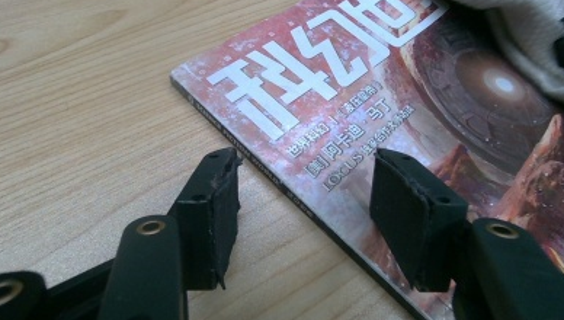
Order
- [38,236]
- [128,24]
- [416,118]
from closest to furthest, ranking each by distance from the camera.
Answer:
[38,236], [416,118], [128,24]

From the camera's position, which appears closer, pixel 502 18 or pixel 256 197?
pixel 256 197

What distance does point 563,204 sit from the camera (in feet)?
0.359

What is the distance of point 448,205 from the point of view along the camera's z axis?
0.217ft

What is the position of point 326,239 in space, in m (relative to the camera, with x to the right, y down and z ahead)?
(0.015, 0.027, 0.108)

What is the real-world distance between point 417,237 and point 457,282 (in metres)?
0.011

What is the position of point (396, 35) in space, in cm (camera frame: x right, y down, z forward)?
(5.7, -6.2, 15.7)

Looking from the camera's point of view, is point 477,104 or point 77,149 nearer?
point 77,149

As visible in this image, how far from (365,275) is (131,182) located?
85mm

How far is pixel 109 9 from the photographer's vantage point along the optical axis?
0.498 feet

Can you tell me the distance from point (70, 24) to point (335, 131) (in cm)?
13.2

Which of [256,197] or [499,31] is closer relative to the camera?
[256,197]

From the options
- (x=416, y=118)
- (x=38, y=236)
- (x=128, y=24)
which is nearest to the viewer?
(x=38, y=236)

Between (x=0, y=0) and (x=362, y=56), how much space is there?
0.171 meters

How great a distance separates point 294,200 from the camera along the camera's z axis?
0.370 ft

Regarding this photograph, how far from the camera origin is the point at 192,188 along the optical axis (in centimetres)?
7.3

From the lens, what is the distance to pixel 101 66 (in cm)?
13.2

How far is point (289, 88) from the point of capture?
0.124 metres

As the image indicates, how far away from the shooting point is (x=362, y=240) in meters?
0.106

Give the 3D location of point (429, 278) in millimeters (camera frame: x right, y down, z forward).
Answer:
(33, 26, 71)

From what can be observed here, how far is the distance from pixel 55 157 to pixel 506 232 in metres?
0.132

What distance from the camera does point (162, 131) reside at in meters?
0.120

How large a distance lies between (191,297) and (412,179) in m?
0.070
